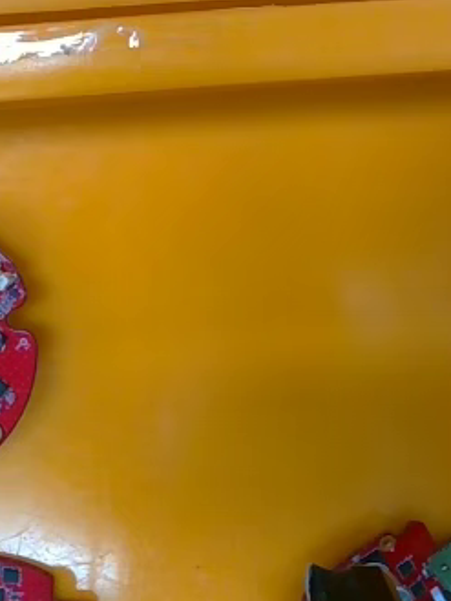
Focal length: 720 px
I need to know if the spot at x=64, y=574 is closer than 10 centimeters to the camera. Answer yes or no.
No
Estimate the real-world distance between the spot at x=92, y=452 and the spot at x=64, y=574. Use a full sentence.
The distance from the spot at x=92, y=452 to the spot at x=64, y=574 is 5.0 centimeters.
Tell which is farther away: the spot at x=92, y=452 or the spot at x=0, y=99. Use a full sentence.
Of the pair the spot at x=92, y=452 and the spot at x=0, y=99, the one farther out is the spot at x=92, y=452.
Checking: how far is the spot at x=19, y=512 from my camera right now? Use a full sentence.
Looking through the camera, the spot at x=19, y=512 is about 24.6 centimeters away.
Which is closer to where the photo was taken from, the spot at x=83, y=68 or the spot at x=73, y=220? Use a full sentence.
When the spot at x=83, y=68 and the spot at x=73, y=220 are compared by distance to the camera, the closer is the spot at x=83, y=68.
I need to know if the spot at x=316, y=205 is closer than 50 centimeters to the camera. Answer yes or no.
Yes
